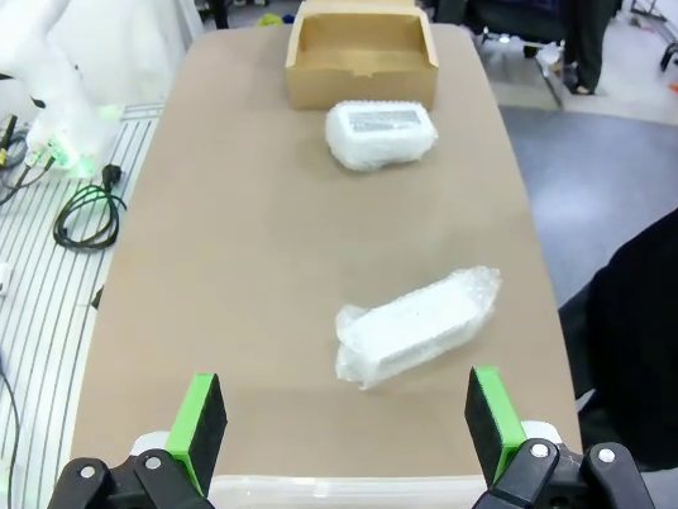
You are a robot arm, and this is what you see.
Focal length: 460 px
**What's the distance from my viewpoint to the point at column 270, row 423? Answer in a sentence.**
The distance from the camera to the point at column 270, row 423 is 18.8 in.

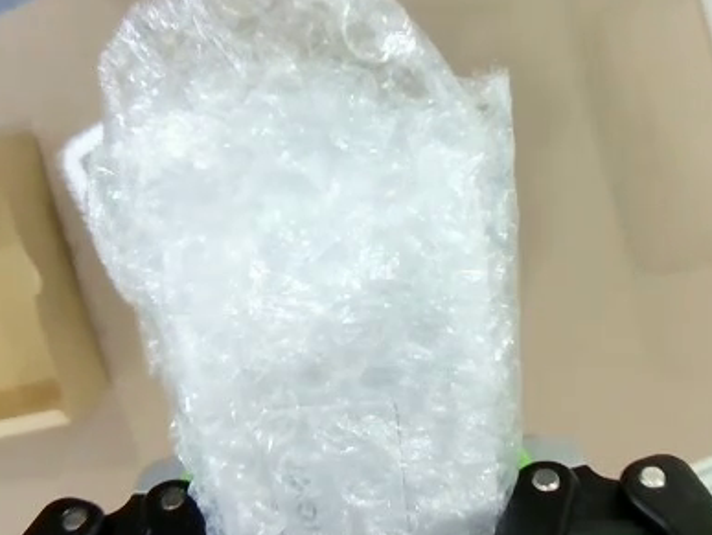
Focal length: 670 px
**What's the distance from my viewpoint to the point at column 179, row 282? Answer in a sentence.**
The distance from the camera to the point at column 179, row 282 is 3.5 in.

